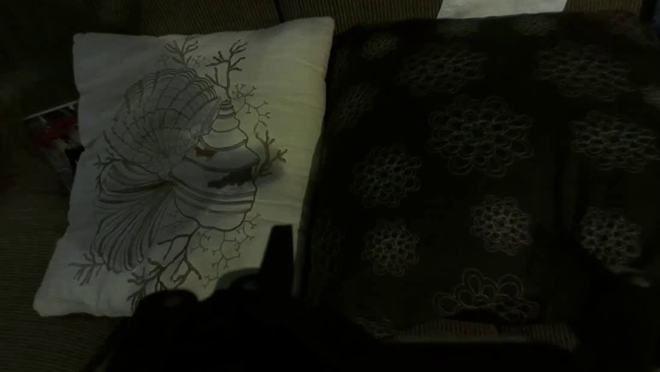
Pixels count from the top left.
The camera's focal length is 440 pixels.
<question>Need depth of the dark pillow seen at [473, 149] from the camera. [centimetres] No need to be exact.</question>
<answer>42 cm</answer>
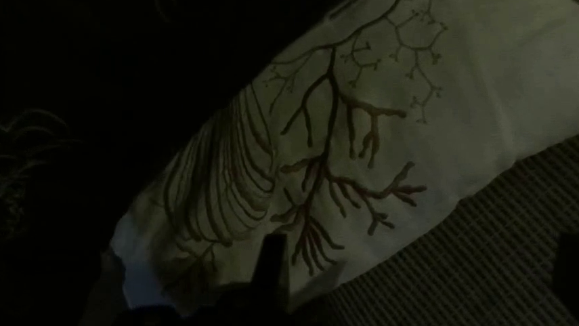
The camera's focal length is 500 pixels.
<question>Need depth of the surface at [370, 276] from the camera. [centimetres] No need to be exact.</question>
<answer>33 cm</answer>
